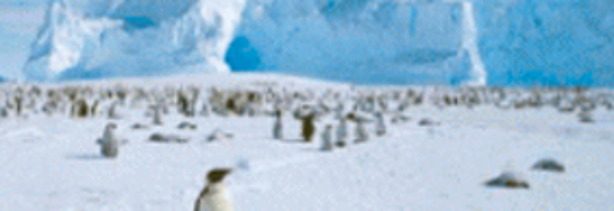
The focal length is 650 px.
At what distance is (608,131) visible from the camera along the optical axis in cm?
2406

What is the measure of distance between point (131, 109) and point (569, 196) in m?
23.4

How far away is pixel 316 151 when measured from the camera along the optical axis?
15.3 meters

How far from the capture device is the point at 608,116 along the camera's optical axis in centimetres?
3249

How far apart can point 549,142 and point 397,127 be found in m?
5.02

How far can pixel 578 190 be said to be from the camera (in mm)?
11411

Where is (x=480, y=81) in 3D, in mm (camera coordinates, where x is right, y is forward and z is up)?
(20256, 84386, 2774)

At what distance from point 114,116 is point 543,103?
2894 cm

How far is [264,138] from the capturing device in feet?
59.0

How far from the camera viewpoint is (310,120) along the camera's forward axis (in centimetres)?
1703

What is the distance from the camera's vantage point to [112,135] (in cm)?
1231

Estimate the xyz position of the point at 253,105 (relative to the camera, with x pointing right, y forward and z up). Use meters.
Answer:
(-2.68, 30.85, -0.01)

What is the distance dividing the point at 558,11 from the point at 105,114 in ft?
239

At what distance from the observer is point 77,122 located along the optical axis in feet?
71.8

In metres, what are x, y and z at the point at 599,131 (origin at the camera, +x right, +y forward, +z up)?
(9.61, 24.11, -0.94)

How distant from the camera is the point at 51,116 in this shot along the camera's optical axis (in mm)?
24876

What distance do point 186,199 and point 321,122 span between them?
16418 millimetres

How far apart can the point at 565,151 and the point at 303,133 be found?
6.26m
